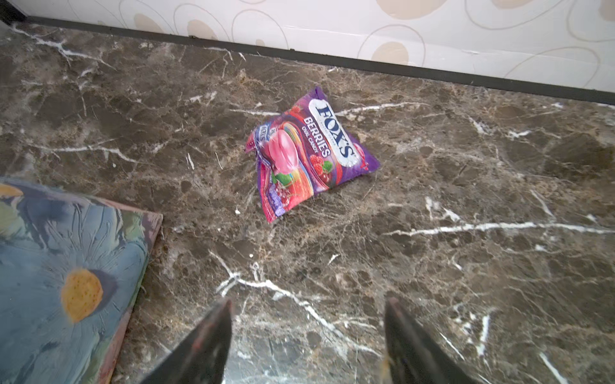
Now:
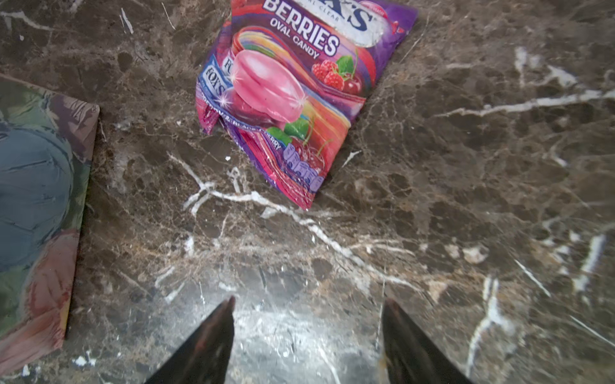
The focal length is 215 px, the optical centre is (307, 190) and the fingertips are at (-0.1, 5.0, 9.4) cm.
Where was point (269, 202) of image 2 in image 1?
[278, 288]
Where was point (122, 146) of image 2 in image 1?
[175, 244]
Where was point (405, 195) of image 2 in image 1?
[368, 285]
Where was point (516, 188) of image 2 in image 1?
[435, 283]
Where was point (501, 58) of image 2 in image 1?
[418, 202]
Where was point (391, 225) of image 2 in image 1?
[360, 307]
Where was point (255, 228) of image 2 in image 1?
[267, 308]
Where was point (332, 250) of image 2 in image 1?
[321, 325]
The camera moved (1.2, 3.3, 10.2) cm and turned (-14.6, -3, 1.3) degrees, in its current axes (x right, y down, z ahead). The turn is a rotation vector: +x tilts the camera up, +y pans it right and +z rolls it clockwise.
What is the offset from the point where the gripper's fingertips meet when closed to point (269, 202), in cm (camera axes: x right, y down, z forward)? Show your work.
Match in image 1: (278, 288)
Lens distortion: small, but non-square pixels can throw off triangulation
Estimated depth ≈ 17.6 cm
Right of the camera = (x − centre x) × depth / focal length = (269 − 307) × 17.6 / 215 = -3.1 cm
Down from the camera = (y − centre y) × depth / focal length = (202 − 190) × 17.6 / 215 = 1.0 cm
From the fingertips = (right, down, depth) − fingertips = (-3.1, 1.0, 17.6) − (-0.1, 5.0, 9.4) = (-3.0, -4.0, 8.2) cm
Would the fingertips close on that exact spot? no
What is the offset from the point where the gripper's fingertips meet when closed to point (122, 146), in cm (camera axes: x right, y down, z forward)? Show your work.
Match in image 1: (175, 244)
Lens distortion: small
Without the rotation = (175, 244) rotated by (14.6, 3, -1.3) degrees = (194, 190)
Parallax in x = 194 − 122 = 72 px
Pixels from centre = 194 − 307 = -113 px
Depth = (focal length × move right − pixels from centre × move ahead) / parallax = (215 × 1.2 − (-113) × 10.2) / 72 = (258 − (-1152.6)) / 72 = 1410.6 / 72 = 19.6 cm
Right of the camera ≈ -16.9 cm
Down from the camera ≈ -3.7 cm
From the fingertips = (right, down, depth) − fingertips = (-16.9, -3.7, 19.6) − (-0.1, 5.0, 9.4) = (-16.8, -8.7, 10.2) cm
Would the fingertips close on that exact spot? no
